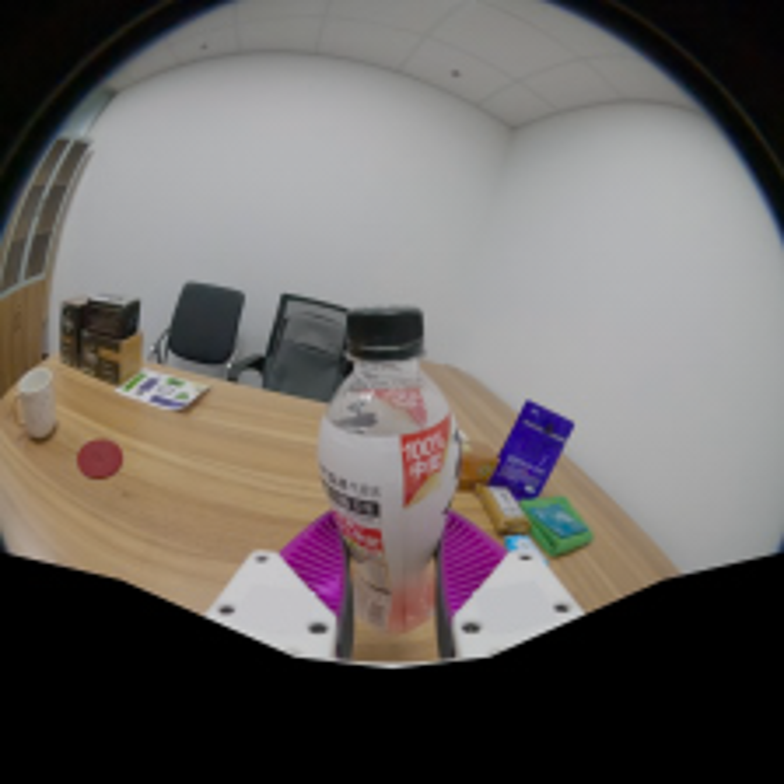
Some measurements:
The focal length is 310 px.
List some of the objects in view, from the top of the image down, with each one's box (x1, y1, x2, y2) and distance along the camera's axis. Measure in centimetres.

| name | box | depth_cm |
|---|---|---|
| black office chair | [150, 284, 245, 374] | 126.4 |
| black office chair | [228, 294, 350, 402] | 121.2 |
| blue purple snack bag | [490, 402, 574, 500] | 55.9 |
| yellow snack package | [476, 483, 528, 536] | 47.1 |
| green packet | [518, 497, 592, 556] | 46.2 |

